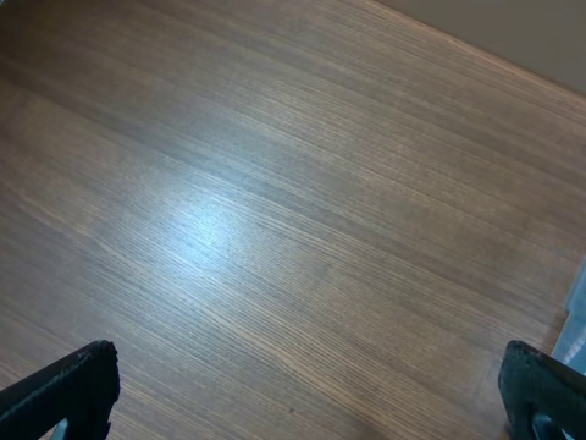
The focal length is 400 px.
Let me know the depth of the surface at (444,181). Answer in inches. Answer: 15.1
How far does the surface at (271,168) lie from the point of view of this shot (inches)? Answer: 15.6
Can you measure the surface at (86,320) to the surface at (299,87) (inches)? Answer: 12.1
How far is the surface at (444,181) to the surface at (372,28) (inches)? Answer: 7.5
depth of the surface at (186,202)
Answer in inches. Answer: 15.5
Which one is more in the foreground, the surface at (372,28) or the surface at (36,304)? Answer: surface at (36,304)
